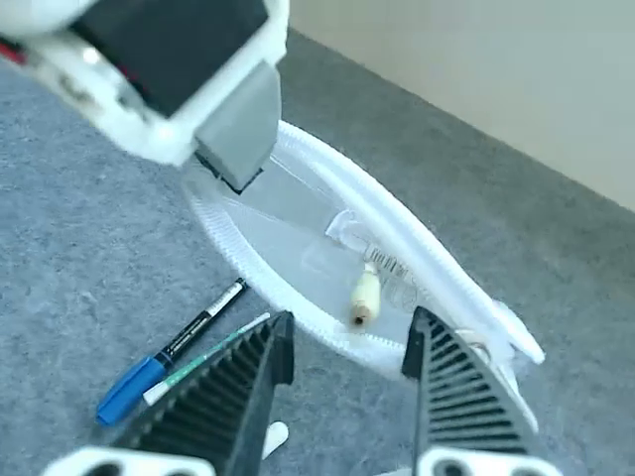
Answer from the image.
<question>I need to know if the spot at 436,154 is closer than 70 cm to the camera. True or false?</question>
<answer>True.</answer>
<question>Find the depth of the spot at 249,56. Use centimeters. Digits only.</question>
<answer>9.4</answer>
<question>From the viewpoint of this shot, is the spot at 61,390 under 10 cm away? True or false?</question>
<answer>False.</answer>
<question>What's the camera's distance to the spot at 507,229 in centimeters? Digits only.</question>
<answer>38.0</answer>
<question>Depth of the spot at 417,339 from the viewer in centimeters? Digits only.</question>
<answer>11.7</answer>
<question>What is the Euclidean distance between the spot at 417,339 and the spot at 7,87 in centimeters? Digits only.</question>
<answer>51.5</answer>
<question>please estimate depth for the spot at 7,87
Use centimeters. Digits only.</question>
<answer>45.1</answer>
